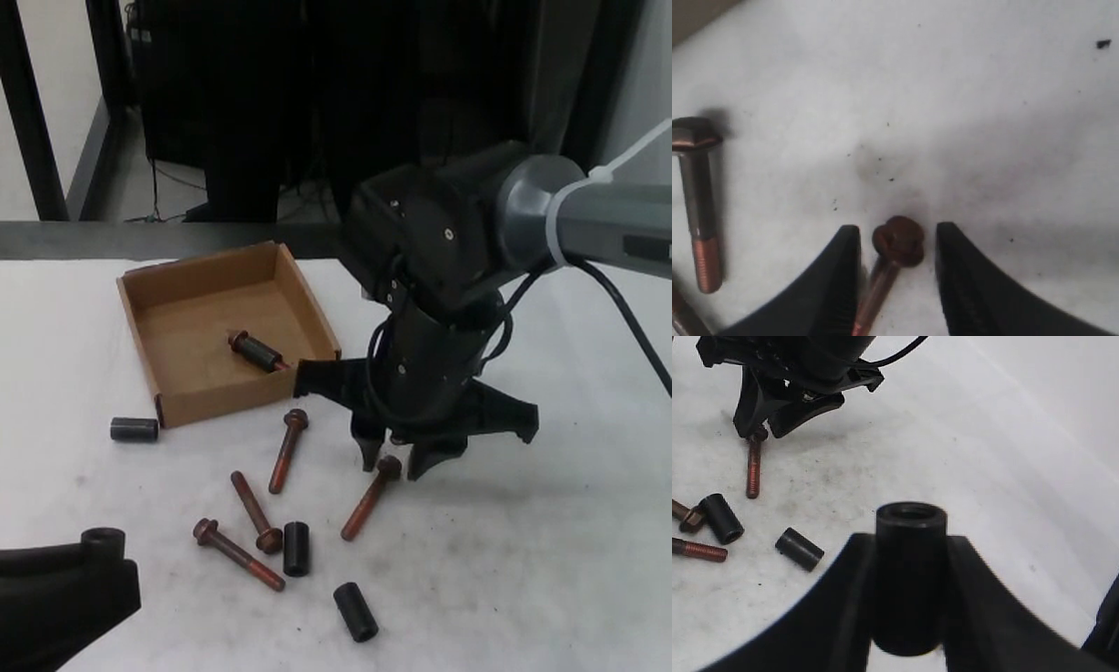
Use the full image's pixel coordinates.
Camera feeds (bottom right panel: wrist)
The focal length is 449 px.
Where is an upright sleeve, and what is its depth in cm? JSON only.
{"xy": [910, 580], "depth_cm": 10.3}
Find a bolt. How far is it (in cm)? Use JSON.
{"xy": [753, 466], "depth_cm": 36.5}
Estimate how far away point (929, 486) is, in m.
0.48
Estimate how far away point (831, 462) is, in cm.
42.6
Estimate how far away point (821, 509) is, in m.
0.38
